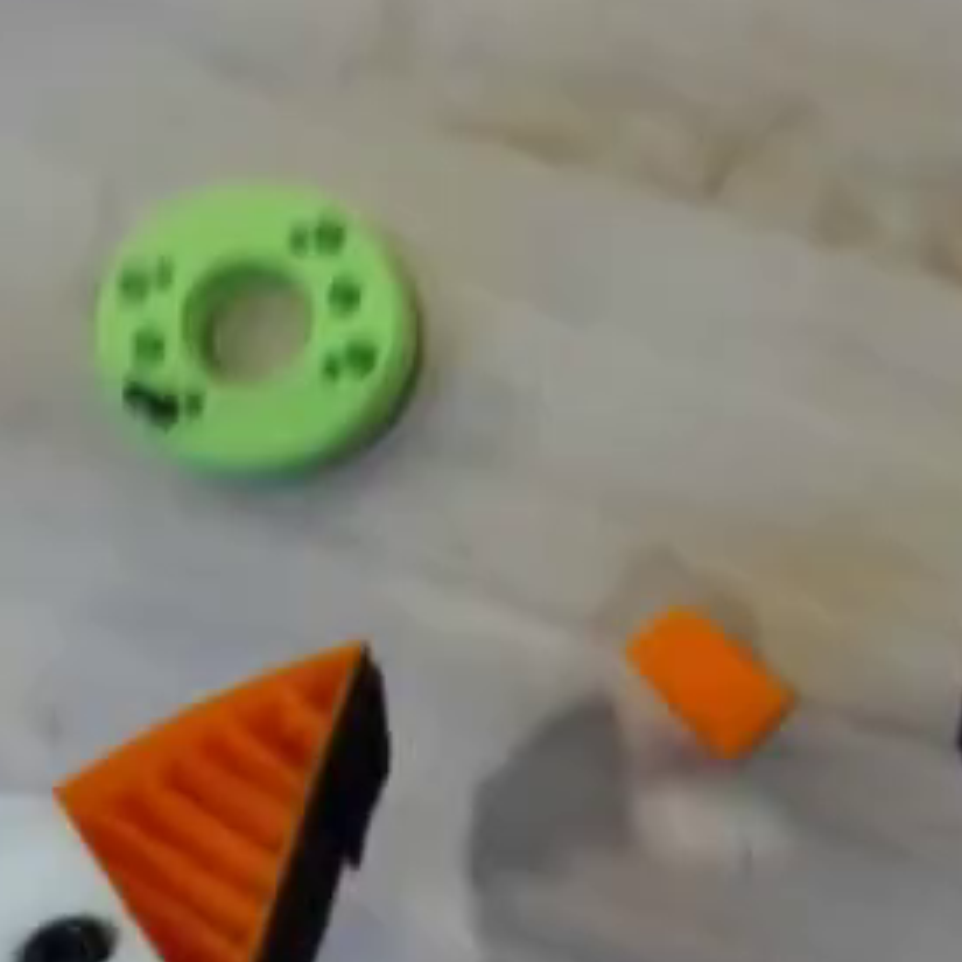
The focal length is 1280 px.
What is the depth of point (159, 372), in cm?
36.0
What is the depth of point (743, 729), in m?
0.280
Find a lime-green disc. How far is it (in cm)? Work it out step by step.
Location: (271, 425)
Edge pixels: (96, 328), (414, 328)
Apparent size = 414 - 96 = 318 px
True size: about 9.0 cm
Depth = focal length * true size / apparent size = 1280 * 9.0 / 318 = 36.2 cm
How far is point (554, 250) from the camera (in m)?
0.385
